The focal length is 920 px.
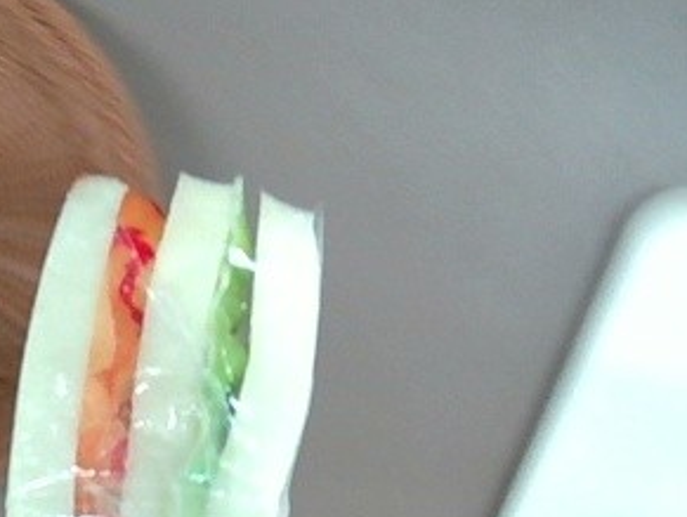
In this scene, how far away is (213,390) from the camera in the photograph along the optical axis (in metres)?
0.14

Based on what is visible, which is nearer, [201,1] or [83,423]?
[83,423]

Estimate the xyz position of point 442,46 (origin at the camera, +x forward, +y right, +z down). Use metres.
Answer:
(0.514, 0.051, -0.111)

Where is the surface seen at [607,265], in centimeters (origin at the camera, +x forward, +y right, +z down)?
(53.9, 14.9, 0.6)

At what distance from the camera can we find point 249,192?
51.7 centimetres

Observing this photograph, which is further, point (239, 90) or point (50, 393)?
point (239, 90)

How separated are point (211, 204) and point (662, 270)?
0.43 meters

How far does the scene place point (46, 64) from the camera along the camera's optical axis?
471mm

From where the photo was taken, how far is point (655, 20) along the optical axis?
520 mm

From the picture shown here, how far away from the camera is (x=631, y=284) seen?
1.772 ft

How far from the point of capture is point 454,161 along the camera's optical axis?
524 millimetres

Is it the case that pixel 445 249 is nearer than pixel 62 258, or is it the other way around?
pixel 62 258

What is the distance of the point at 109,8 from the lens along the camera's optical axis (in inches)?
19.59

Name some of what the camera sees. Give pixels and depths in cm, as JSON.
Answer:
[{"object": "sandwich", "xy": [173, 433], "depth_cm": 13.5}]

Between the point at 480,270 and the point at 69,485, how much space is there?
1.382 ft

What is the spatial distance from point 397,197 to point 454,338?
89 mm

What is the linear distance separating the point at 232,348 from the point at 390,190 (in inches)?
15.02

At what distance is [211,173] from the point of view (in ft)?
1.69
